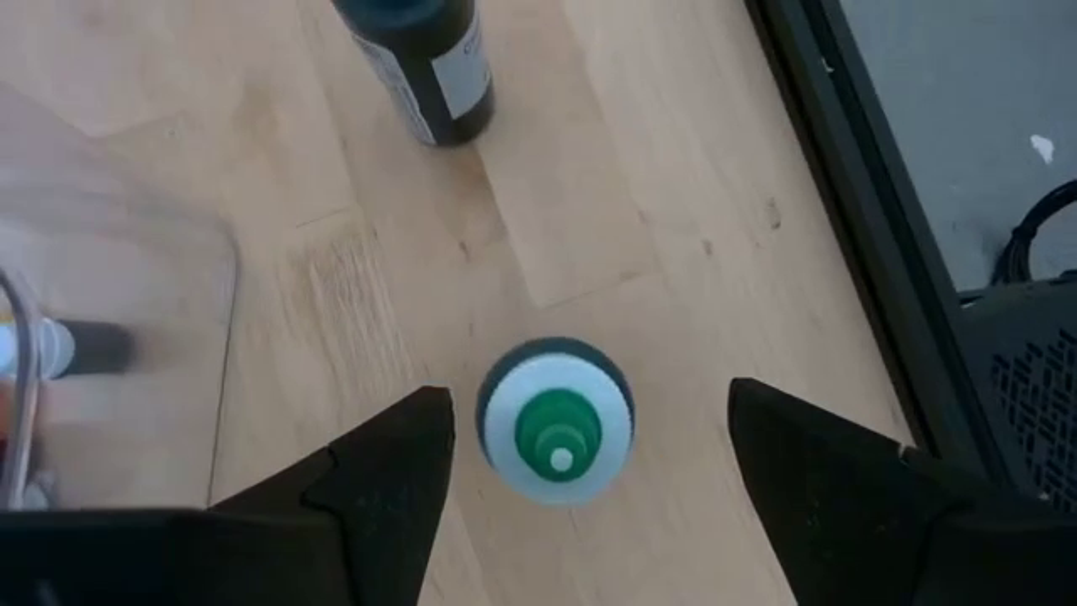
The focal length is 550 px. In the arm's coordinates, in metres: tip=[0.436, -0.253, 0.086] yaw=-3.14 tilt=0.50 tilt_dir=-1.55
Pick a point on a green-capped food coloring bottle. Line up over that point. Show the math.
Green-capped food coloring bottle: at (559, 426)
Going straight down, the gripper lands at: (592, 397)
Offset right in the picture ≈ -0.007 m
Offset up in the picture ≈ -0.005 m
Picture right, in the arm's axes = (cos(yaw), sin(yaw)) = (cos(-3.14), sin(-3.14)) = (-1.000, -0.002)
Picture up, in the arm's axes = (-sin(yaw), cos(yaw)) = (0.002, -1.000)
Move = offset right · picture right + offset up · picture up = -0.007 · (-1.000, -0.002) + (-0.005) · (0.002, -1.000) = (0.007, 0.005) m
New position = tip + move = (0.436, -0.253) + (0.007, 0.005) = (0.443, -0.248) m
Length of the move = √(0.007² + 0.005²) = 0.009 m
Lined up already (within 0.02 m)? 0.009 < 0.02, so yes
